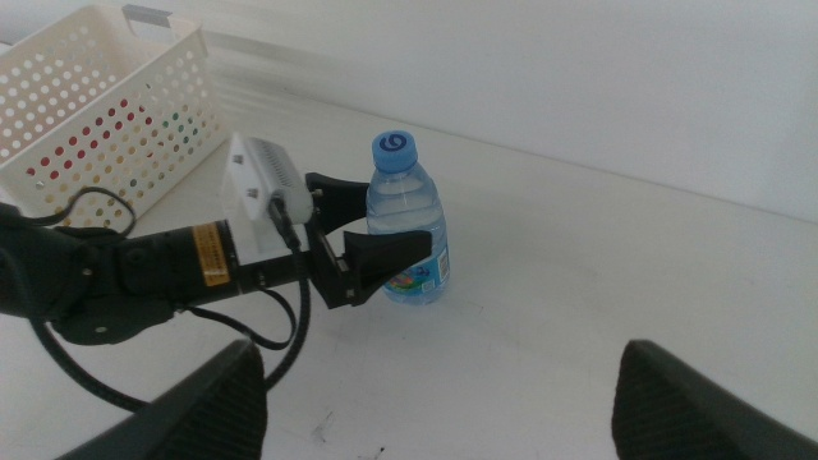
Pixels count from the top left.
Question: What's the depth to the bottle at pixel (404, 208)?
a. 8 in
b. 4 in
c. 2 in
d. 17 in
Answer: d. 17 in

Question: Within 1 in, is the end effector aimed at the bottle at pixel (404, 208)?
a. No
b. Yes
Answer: a. No

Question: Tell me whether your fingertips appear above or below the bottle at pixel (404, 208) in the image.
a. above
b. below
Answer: b. below

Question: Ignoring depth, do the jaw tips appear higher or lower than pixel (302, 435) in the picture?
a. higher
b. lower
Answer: a. higher

